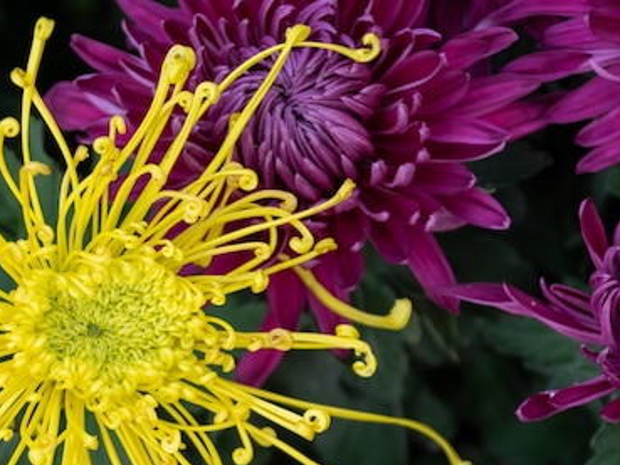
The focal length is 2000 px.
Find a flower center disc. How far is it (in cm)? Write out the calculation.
Position in the image: (110, 326)
Endpoints: (17, 329), (204, 323)
Span in the image = sqrt((204 - 17)**2 + (329 - 323)**2) = 187 px
Real span ~ 3.6 cm
Depth = focal length * real span / span in the image = 2000 * 3.6 / 187 = 38.5 cm
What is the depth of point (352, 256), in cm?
40.1
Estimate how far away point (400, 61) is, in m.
0.39
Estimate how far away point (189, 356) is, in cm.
38.8
